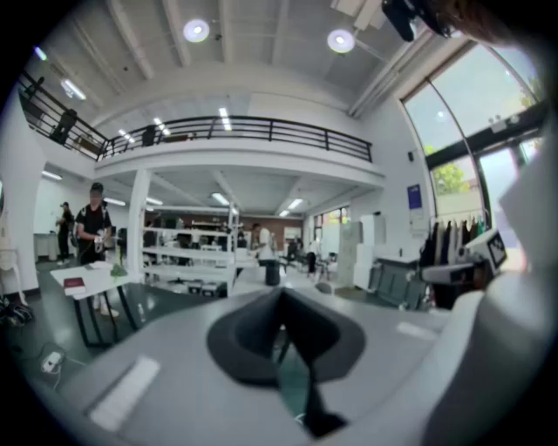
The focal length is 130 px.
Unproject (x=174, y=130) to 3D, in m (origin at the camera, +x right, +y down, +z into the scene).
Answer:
(-2.449, -2.201, 2.198)

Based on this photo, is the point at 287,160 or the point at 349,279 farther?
the point at 349,279

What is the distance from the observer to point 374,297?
1905mm

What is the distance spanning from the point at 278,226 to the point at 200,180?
4.535 metres

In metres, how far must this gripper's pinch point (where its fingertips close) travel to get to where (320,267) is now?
4.770

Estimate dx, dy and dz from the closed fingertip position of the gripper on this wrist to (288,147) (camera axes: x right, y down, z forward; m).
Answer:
(0.151, -1.387, 1.996)

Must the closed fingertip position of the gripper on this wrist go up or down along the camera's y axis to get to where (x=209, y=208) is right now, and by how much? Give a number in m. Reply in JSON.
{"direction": "up", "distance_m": 0.304}

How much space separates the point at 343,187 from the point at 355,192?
1.182 feet

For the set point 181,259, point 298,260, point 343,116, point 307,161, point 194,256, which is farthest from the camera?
point 298,260

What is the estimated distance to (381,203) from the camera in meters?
2.584

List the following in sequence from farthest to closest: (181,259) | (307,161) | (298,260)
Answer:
1. (298,260)
2. (181,259)
3. (307,161)

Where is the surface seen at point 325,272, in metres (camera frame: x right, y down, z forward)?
(1.595, 1.675, 4.202)

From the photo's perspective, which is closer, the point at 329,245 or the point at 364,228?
the point at 364,228

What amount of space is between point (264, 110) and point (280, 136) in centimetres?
90.1

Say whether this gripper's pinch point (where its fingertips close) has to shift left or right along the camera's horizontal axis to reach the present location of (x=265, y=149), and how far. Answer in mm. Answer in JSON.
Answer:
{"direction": "left", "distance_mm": 238}

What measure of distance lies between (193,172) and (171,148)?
964 mm

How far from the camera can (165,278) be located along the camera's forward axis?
2444 mm

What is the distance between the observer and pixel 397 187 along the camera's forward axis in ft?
7.011

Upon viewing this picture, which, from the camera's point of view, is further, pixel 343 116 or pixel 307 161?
pixel 343 116

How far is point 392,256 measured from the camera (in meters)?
2.074

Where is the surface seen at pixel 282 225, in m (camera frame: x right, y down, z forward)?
(0.206, 0.090, 7.000)

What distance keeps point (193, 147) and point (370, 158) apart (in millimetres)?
3883

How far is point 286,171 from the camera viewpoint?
2243mm

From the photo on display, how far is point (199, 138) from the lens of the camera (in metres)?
2.257

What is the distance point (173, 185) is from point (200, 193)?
1025 millimetres

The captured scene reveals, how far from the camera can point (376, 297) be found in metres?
1.894

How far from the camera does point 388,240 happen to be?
2.360 meters
